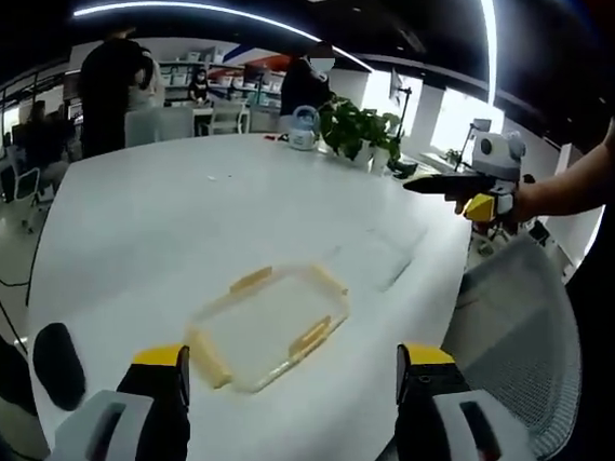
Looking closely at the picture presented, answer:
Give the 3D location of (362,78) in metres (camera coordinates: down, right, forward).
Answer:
(-4.192, 1.525, 5.153)

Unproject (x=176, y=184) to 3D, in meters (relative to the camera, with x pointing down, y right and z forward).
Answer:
(-0.117, -0.319, 0.489)

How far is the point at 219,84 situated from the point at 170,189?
205.06 inches

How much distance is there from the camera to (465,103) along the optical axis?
150.73 inches

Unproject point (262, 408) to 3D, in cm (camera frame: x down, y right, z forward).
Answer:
(15.4, -3.9, 15.2)

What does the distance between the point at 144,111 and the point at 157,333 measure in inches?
54.73

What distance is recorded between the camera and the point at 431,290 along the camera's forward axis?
13.33 inches

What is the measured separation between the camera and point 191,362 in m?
0.171

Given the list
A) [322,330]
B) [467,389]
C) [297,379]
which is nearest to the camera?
[467,389]

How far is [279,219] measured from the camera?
43.1 centimetres

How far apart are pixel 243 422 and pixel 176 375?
0.124 metres

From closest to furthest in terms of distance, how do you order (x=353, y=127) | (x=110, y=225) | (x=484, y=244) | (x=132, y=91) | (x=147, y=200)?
(x=110, y=225) < (x=147, y=200) < (x=353, y=127) < (x=132, y=91) < (x=484, y=244)

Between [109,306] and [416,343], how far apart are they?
385 millimetres

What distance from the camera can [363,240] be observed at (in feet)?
1.410

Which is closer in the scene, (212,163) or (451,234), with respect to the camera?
(451,234)

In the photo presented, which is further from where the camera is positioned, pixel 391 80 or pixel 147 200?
pixel 391 80

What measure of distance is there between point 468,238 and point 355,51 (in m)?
6.277

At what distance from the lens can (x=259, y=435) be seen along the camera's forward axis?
128 millimetres

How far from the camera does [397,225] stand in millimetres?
527

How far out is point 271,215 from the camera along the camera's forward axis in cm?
44.1

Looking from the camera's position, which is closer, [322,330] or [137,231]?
[322,330]

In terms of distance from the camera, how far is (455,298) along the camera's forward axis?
33.1 centimetres

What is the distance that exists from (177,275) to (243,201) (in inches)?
9.58
